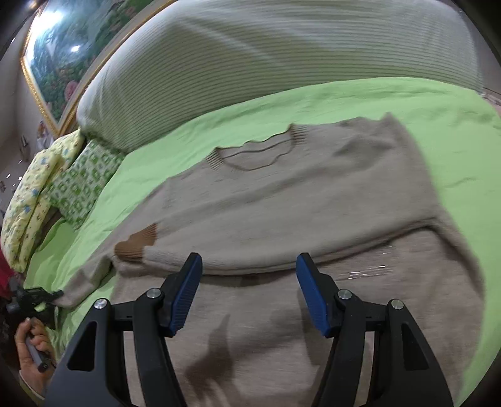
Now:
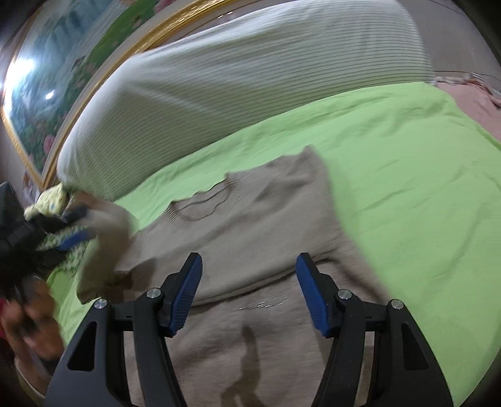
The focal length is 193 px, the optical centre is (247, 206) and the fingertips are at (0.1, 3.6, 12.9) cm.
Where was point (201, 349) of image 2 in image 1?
[259, 328]
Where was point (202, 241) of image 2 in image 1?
[261, 193]
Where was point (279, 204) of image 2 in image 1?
[366, 163]
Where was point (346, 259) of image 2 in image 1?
[445, 228]
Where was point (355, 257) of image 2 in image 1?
[454, 227]
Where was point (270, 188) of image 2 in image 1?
[354, 143]
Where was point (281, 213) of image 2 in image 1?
[370, 172]
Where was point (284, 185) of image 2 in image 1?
[370, 144]
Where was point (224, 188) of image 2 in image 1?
[286, 139]
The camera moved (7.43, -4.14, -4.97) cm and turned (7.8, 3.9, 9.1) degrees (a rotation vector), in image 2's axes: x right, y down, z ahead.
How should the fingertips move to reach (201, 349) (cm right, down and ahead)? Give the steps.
In image 1: (259, 328)
Lens distortion: too large to triangulate
Estimated depth ≈ 16.5 cm
Right of the camera ≈ -5.1 cm
Down from the camera ≈ 15.6 cm
Offset = (right, down, depth) - fingertips = (-5.1, 15.6, 16.5) - (0.1, 3.6, 12.9) = (-5.2, 12.0, 3.6) cm
Would the fingertips close on that exact spot? no
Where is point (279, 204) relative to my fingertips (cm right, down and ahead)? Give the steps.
In image 1: (366, 163)
Lens distortion: too large to triangulate
Estimated depth ≈ 26.4 cm
Right of the camera = (x - centre x) · depth / focal length = (279 - 247) · 26.4 / 193 = 4.4 cm
Down from the camera = (y - centre y) · depth / focal length = (204 - 206) · 26.4 / 193 = -0.3 cm
Offset = (right, down, depth) - fingertips = (4.4, -0.3, 26.4) - (0.1, 3.6, 12.9) = (4.3, -3.9, 13.5) cm
Would the fingertips close on that exact spot? no
